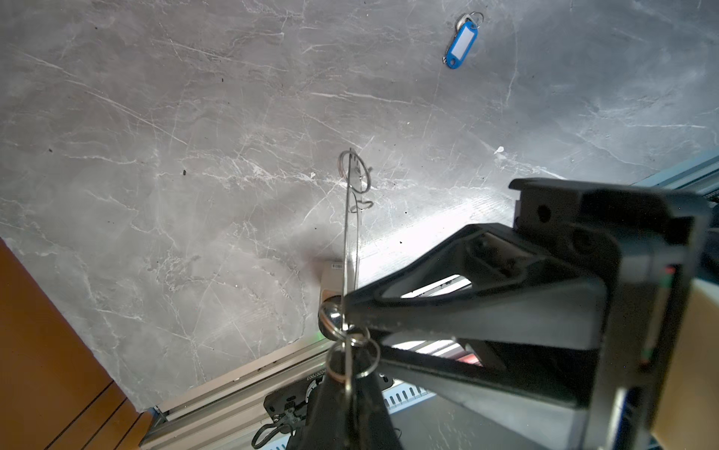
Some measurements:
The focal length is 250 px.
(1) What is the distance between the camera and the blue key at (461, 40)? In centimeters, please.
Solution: around 29.6 cm
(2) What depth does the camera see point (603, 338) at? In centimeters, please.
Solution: around 7.6 cm
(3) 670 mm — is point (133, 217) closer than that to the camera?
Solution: yes
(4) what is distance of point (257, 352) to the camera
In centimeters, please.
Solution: around 38.0 cm
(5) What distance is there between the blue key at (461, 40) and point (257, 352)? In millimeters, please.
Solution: around 476 mm
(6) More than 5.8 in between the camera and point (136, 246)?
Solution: yes
